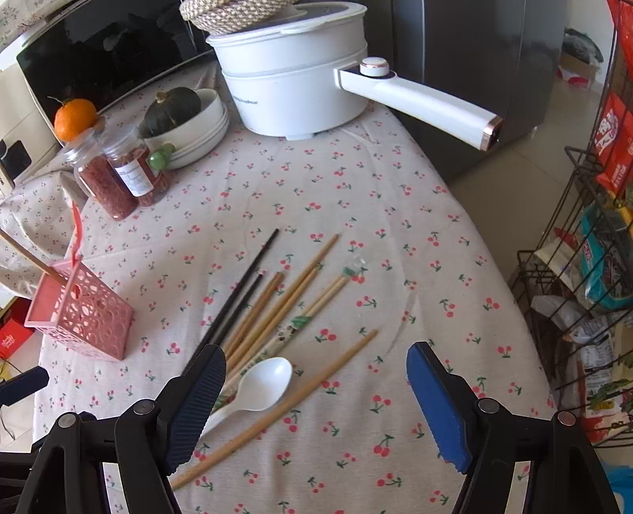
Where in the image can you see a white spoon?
(257, 388)

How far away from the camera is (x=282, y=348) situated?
24.7 centimetres

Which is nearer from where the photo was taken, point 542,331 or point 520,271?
point 542,331

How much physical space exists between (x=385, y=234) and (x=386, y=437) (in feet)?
0.642

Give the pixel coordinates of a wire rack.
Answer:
(585, 276)

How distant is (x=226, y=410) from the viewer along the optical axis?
21.3 centimetres

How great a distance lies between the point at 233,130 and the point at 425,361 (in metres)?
0.491

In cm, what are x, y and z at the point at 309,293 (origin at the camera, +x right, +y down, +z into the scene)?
(-0.8, 2.6, 27.4)

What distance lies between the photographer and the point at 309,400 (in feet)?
0.715

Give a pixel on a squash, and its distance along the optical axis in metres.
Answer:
(185, 115), 0.381 metres

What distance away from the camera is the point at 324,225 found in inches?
12.49

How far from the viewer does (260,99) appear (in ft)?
1.155

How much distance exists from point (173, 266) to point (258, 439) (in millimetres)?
219

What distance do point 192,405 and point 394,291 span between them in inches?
8.34

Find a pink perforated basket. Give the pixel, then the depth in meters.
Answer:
[85,312], 0.213 meters

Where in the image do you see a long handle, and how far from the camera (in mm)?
[419, 105], 267 mm

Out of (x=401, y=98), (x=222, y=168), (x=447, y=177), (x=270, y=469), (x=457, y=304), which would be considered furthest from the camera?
(x=447, y=177)

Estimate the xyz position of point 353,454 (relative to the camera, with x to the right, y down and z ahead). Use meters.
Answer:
(0.026, 0.142, 0.187)

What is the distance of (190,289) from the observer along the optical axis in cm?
29.7

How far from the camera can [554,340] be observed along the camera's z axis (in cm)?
27.9

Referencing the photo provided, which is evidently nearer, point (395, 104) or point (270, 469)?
point (270, 469)

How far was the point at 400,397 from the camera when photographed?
8.14 inches
